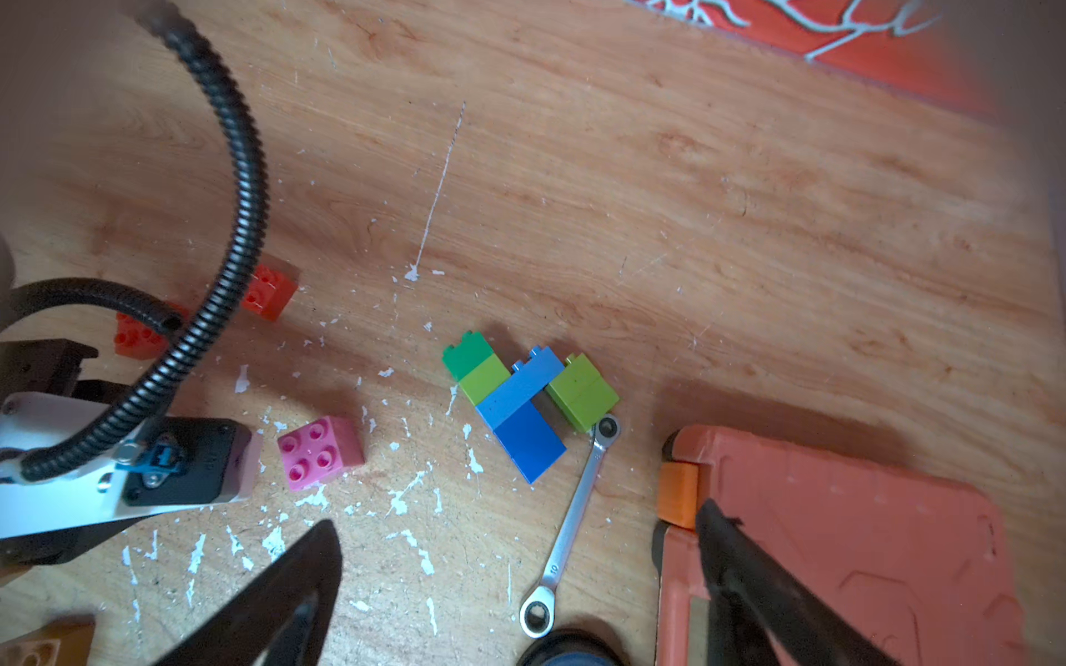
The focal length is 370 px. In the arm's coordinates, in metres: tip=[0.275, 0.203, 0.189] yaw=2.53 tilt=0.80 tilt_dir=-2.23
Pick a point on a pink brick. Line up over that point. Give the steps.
Pink brick: at (320, 447)
Going straight down, the gripper lands at: (511, 494)
Offset right in the picture ≈ -0.116 m
Offset up in the picture ≈ 0.026 m
Picture right, in the arm's axes = (cos(yaw), sin(yaw)) = (cos(2.53), sin(2.53)) = (-0.819, 0.574)
Picture up, in the arm's axes = (-sin(yaw), cos(yaw)) = (-0.574, -0.819)
Move = offset right * picture right + offset up * picture up = -0.116 * (-0.819, 0.574) + 0.026 * (-0.574, -0.819) = (0.080, -0.088) m
New position = tip + move = (0.275, 0.203) + (0.080, -0.088) = (0.355, 0.115) m
Distance to move = sqrt(0.080^2 + (-0.088)^2) = 0.119 m
Lined up before the move (within 0.02 m)? 0.119 >= 0.02, so no
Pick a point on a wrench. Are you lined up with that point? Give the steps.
Wrench: at (538, 606)
Going straight down, the gripper lands at: (511, 494)
Offset right in the picture ≈ 0.019 m
Offset up in the picture ≈ -0.061 m
Picture right, in the arm's axes = (cos(yaw), sin(yaw)) = (cos(2.53), sin(2.53)) = (-0.819, 0.574)
Picture up, in the arm's axes = (-sin(yaw), cos(yaw)) = (-0.574, -0.819)
Move = offset right * picture right + offset up * picture up = 0.019 * (-0.819, 0.574) + (-0.061) * (-0.574, -0.819) = (0.019, 0.061) m
New position = tip + move = (0.275, 0.203) + (0.019, 0.061) = (0.294, 0.264) m
Distance to move = sqrt(0.019^2 + 0.061^2) = 0.064 m
Lined up (within 0.02 m)? 0.064 >= 0.02, so no
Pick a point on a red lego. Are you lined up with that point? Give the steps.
Red lego: at (271, 287)
Going straight down, the gripper lands at: (511, 494)
Offset right in the picture ≈ -0.175 m
Offset up in the picture ≈ 0.129 m
Picture right, in the arm's axes = (cos(yaw), sin(yaw)) = (cos(2.53), sin(2.53)) = (-0.819, 0.574)
Picture up, in the arm's axes = (-sin(yaw), cos(yaw)) = (-0.574, -0.819)
Move = offset right * picture right + offset up * picture up = -0.175 * (-0.819, 0.574) + 0.129 * (-0.574, -0.819) = (0.069, -0.206) m
New position = tip + move = (0.275, 0.203) + (0.069, -0.206) = (0.344, -0.003) m
Distance to move = sqrt(0.069^2 + (-0.206)^2) = 0.217 m
Lined up (within 0.02 m)? 0.217 >= 0.02, so no
